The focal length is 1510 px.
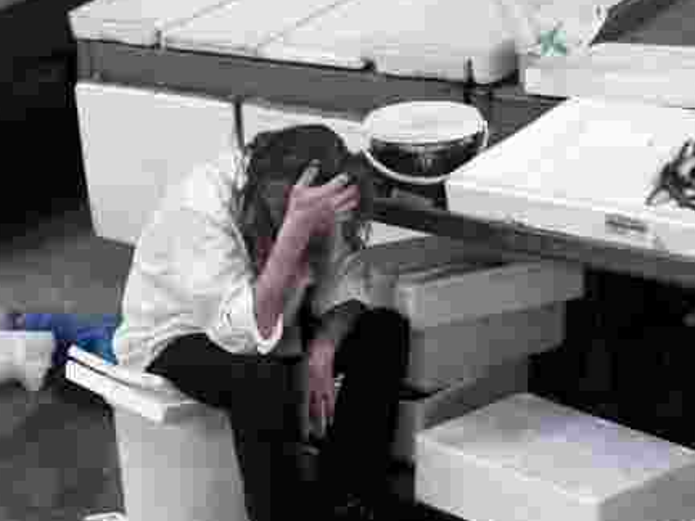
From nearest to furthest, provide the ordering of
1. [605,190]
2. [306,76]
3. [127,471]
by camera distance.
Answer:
1. [605,190]
2. [127,471]
3. [306,76]

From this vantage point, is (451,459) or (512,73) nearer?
(451,459)

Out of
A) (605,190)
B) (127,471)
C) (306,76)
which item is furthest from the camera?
(306,76)

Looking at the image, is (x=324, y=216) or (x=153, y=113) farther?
(x=153, y=113)

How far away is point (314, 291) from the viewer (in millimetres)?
2834

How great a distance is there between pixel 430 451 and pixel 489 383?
1.02ft

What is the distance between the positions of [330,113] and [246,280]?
1.04m

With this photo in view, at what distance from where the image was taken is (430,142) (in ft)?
9.27

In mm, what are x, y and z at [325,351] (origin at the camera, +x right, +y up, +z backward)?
(-39, -162, -2700)

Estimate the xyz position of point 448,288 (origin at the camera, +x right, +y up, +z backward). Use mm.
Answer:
(187, -52, -2811)

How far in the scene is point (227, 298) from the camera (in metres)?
2.68

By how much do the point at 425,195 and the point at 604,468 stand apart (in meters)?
0.63

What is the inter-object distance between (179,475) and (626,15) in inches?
54.7

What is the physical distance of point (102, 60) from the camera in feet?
14.0

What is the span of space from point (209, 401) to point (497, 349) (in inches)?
23.0

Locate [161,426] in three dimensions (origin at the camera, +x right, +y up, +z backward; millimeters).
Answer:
(-351, -314, -2856)

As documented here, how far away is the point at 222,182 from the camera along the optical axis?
2.77 meters

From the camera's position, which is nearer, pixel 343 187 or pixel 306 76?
pixel 343 187

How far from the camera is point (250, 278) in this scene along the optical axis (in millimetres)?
2725

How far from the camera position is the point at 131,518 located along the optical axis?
3.03 m

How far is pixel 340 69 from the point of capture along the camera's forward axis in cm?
357

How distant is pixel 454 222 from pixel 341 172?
22 cm

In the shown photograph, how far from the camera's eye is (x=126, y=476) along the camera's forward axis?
299 cm
